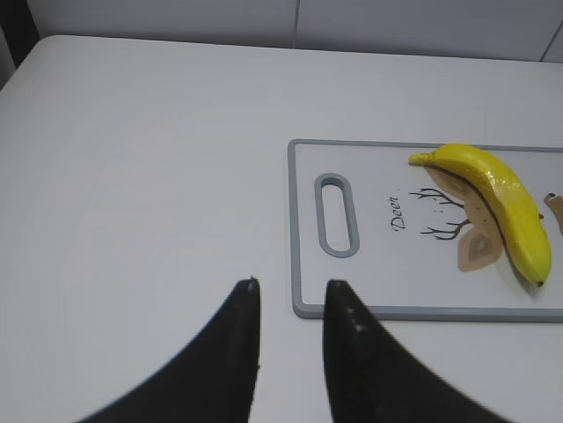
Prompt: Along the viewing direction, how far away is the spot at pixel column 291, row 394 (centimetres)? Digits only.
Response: 33.6

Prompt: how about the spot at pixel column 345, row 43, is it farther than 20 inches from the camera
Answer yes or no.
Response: Yes

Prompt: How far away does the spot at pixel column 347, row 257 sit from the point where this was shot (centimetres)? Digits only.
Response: 41.9

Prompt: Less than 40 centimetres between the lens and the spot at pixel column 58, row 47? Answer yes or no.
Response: No

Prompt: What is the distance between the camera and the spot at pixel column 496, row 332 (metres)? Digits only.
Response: 0.378

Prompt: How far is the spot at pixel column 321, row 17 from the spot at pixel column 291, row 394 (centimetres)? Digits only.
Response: 54.3

